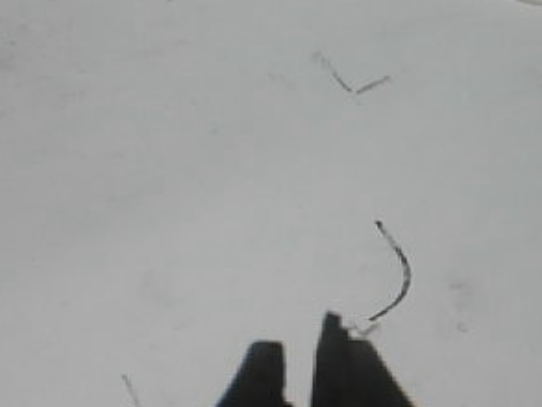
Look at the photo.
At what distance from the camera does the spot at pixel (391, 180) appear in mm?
It's 365 mm away.
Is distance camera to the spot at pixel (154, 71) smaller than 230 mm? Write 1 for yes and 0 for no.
0
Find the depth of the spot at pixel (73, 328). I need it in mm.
That's 338 mm.
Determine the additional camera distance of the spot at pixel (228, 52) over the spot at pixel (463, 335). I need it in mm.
About 66 mm.
